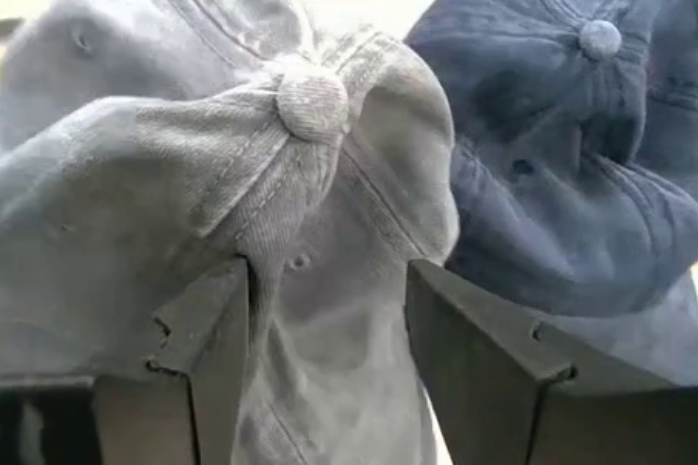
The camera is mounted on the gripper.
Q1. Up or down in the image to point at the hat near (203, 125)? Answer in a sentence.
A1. It has to go up to point at the hat near (203, 125).

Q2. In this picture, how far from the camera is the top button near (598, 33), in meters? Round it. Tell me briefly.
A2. Roughly 0.20 metres.

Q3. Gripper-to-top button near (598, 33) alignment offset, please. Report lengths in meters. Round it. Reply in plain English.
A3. Needs 0.11 metres right and 0.05 metres up to point at the top button near (598, 33).

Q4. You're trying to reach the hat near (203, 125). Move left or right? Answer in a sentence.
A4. I'd say left.

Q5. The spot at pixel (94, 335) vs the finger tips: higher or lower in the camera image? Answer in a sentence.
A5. The spot at pixel (94, 335) is lower in the camera image.

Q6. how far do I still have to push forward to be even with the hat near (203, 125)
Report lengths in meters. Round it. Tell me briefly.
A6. Approximately 0.01 metres.

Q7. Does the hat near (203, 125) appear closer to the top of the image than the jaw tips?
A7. Yes.

